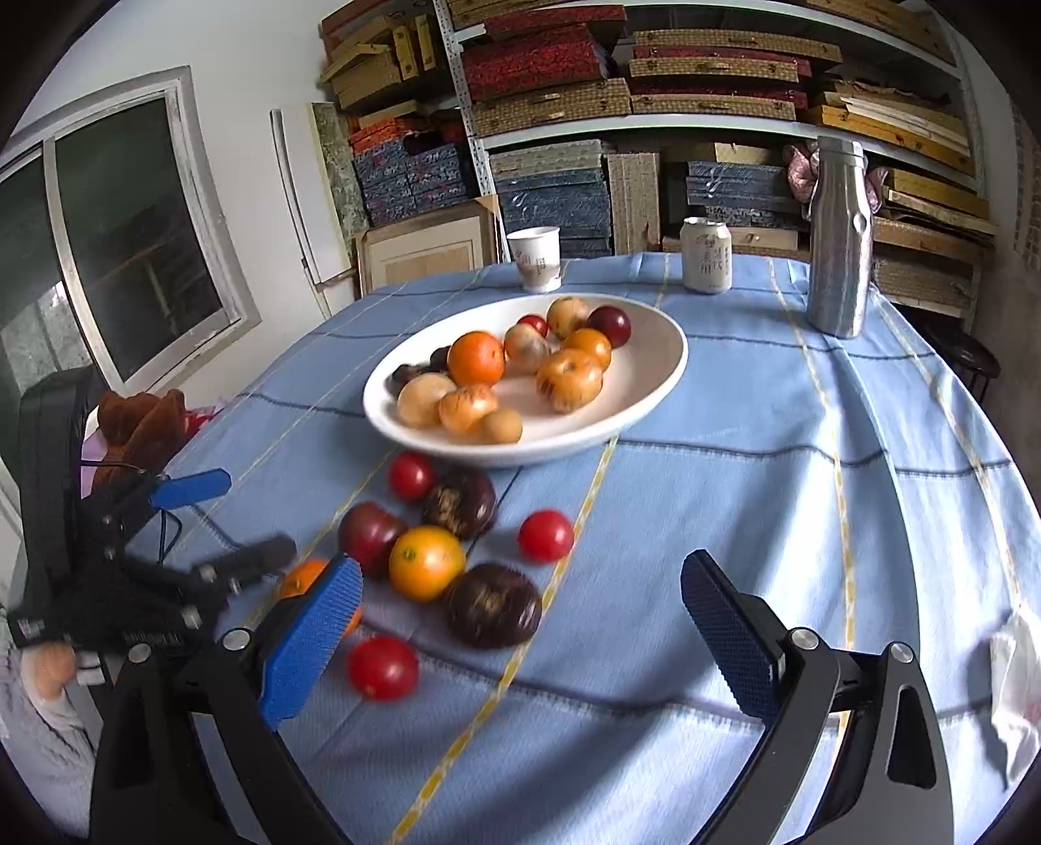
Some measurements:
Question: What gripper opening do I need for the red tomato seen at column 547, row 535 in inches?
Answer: roughly 1.1 inches

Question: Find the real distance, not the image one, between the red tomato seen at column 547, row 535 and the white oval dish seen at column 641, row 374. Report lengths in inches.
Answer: roughly 6.6 inches

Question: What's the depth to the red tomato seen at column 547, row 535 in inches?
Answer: roughly 7.3 inches

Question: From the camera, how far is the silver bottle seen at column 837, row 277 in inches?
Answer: roughly 11.2 inches

